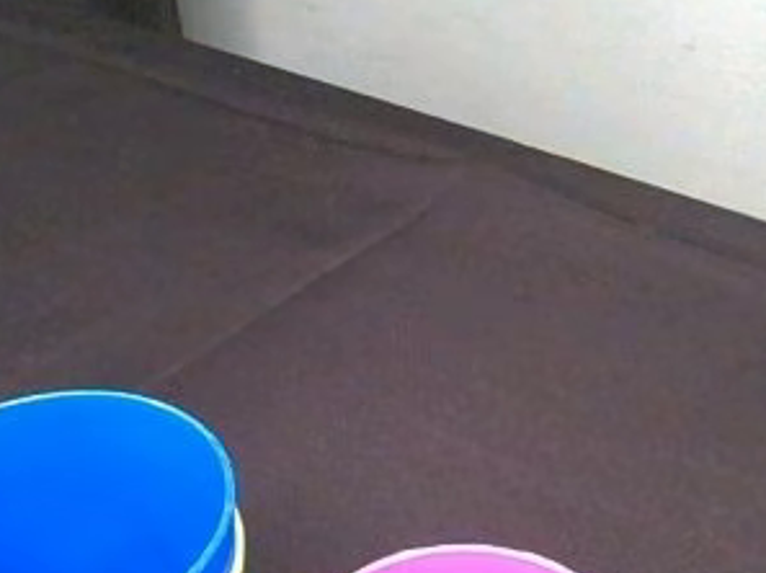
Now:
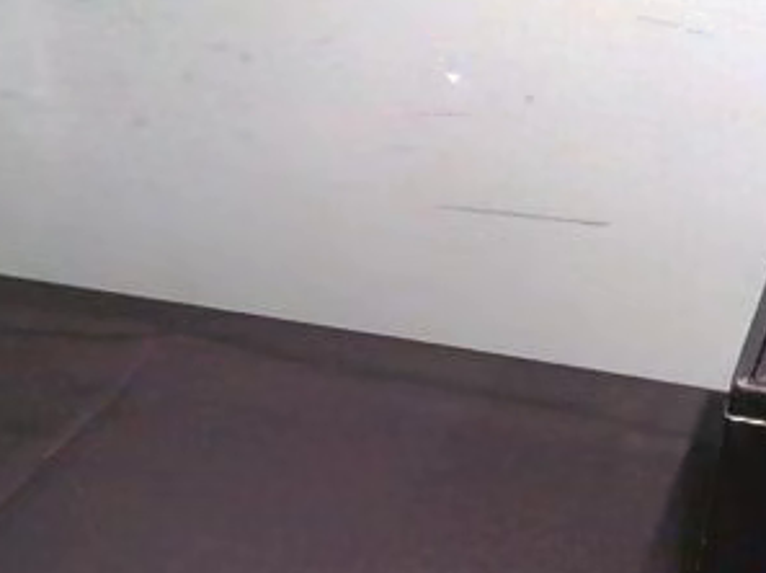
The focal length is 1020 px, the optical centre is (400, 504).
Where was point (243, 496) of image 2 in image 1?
[529, 348]
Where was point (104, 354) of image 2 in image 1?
[407, 175]
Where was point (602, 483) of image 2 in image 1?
out of view
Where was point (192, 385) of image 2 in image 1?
[494, 222]
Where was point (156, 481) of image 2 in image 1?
[438, 314]
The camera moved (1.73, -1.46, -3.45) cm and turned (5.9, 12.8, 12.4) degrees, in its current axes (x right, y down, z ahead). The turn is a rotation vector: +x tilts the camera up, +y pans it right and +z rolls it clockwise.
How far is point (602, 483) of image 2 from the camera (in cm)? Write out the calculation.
Match in image 1: out of view, so can't triangulate
Estimated depth ≈ 38.7 cm
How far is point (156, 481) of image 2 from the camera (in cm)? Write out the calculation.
Match in image 1: (438, 314)
Lens distortion: small
With the camera's turn undone = (438, 314) rotated by (-5.9, -12.8, -12.4) degrees = (180, 439)
Disparity in y = 439 - 481 = -42 px
Pixels from centre = 439 - 504 = -65 px
Depth = (focal length · move down - pixels from centre · move ahead) / disparity = (1020 · (-1.46) - (-65) · (-3.45)) / (-42) = (-1489.2 - 224.25) / (-42) = -1713.45 / (-42) = 40.8 cm
